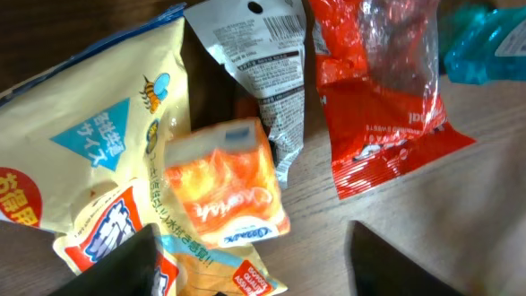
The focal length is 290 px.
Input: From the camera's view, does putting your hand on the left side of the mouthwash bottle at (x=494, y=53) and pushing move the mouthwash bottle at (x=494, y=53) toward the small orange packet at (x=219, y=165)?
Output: no
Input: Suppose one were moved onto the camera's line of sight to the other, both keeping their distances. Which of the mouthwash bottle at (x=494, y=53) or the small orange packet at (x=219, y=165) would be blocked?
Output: the mouthwash bottle
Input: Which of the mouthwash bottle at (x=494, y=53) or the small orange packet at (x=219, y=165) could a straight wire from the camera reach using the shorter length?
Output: the small orange packet
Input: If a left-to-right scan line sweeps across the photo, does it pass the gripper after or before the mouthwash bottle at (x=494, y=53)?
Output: before
